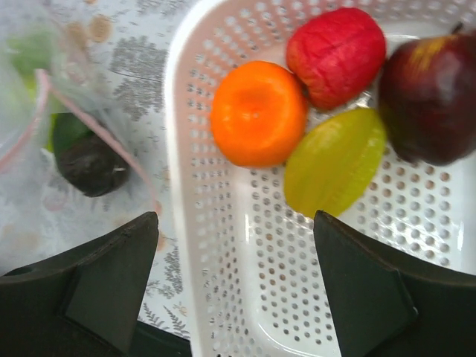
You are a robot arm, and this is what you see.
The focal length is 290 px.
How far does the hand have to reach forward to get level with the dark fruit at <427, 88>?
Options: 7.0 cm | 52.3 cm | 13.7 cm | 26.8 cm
7.0 cm
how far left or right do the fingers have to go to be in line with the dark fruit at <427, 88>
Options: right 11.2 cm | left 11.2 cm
right 11.2 cm
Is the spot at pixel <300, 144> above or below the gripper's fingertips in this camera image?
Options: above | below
above
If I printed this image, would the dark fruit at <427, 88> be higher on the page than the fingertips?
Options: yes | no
yes
